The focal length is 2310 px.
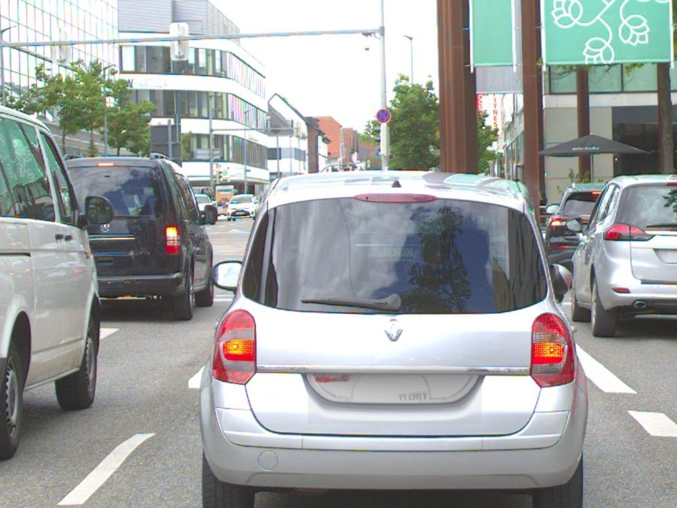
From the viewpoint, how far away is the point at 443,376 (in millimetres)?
9339

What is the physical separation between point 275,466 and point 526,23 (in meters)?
55.3

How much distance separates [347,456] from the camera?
925 cm

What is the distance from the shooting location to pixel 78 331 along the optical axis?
14.0 meters

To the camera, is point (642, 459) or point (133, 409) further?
point (133, 409)

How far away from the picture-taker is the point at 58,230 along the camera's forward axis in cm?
1347

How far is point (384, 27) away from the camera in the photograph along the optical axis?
211 feet

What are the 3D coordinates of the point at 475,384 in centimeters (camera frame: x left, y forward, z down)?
(-55, 929, 52)

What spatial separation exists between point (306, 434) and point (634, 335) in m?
14.2

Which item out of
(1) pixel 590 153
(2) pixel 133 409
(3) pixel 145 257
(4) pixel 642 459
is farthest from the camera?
(1) pixel 590 153

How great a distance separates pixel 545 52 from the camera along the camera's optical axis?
7956cm

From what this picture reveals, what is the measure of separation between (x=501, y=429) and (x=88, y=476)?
3312mm

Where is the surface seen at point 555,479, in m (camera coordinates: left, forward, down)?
(-0.88, 9.34, 0.91)

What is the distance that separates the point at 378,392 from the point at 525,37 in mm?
55280

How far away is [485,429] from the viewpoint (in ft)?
30.4

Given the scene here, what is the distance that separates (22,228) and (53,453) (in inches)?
55.2

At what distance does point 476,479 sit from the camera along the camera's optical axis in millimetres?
9311

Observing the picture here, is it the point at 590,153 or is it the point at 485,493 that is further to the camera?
the point at 590,153

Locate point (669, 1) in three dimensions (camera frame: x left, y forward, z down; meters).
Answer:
(-9.22, 63.82, -6.97)

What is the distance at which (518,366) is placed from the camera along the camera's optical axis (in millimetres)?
9338

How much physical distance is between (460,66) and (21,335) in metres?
66.4

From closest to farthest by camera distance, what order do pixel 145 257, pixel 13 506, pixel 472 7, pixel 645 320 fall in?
pixel 13 506
pixel 645 320
pixel 145 257
pixel 472 7

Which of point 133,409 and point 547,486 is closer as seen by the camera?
point 547,486
